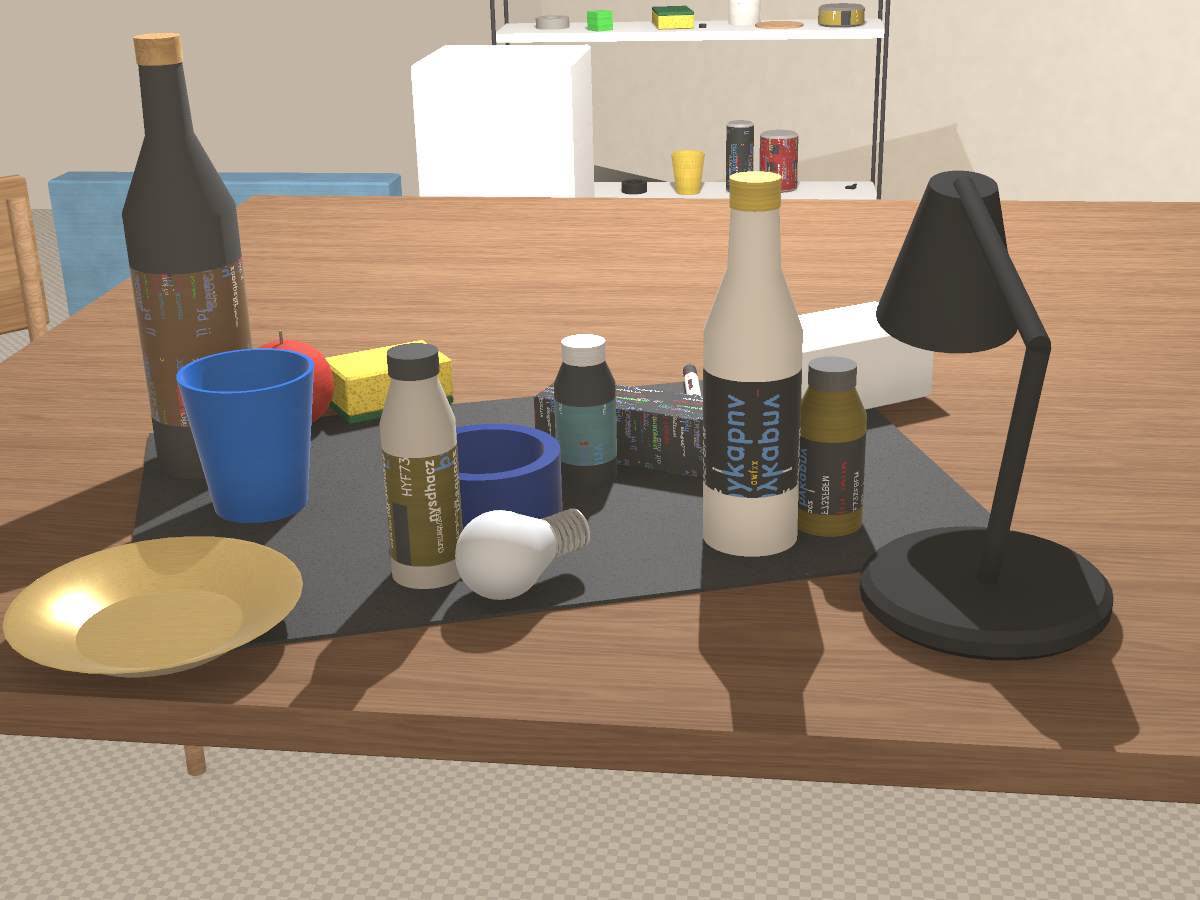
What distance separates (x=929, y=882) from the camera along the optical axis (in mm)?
2027

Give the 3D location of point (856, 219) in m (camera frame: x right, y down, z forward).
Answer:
(0.294, -0.264, 1.741)

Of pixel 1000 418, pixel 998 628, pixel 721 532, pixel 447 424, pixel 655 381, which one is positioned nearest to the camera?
pixel 998 628

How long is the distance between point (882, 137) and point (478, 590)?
2143mm

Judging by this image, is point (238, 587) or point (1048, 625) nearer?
point (1048, 625)

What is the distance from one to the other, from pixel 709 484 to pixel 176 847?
4.809ft

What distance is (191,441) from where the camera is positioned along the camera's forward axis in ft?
3.50

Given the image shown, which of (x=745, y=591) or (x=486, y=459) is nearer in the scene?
(x=745, y=591)

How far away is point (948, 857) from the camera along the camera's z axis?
2075mm

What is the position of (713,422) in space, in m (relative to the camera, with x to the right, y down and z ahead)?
(0.069, -0.017, 0.924)

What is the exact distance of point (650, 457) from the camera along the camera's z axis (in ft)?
3.51

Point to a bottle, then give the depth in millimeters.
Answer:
[752,384], 901 millimeters

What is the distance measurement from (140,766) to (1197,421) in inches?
67.91

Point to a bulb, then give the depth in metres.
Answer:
[515, 549], 0.872 metres

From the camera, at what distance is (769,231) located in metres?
0.88

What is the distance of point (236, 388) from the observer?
3.413 feet

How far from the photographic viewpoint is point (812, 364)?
948 millimetres

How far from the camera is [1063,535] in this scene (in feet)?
3.17

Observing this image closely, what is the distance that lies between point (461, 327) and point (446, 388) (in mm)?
210
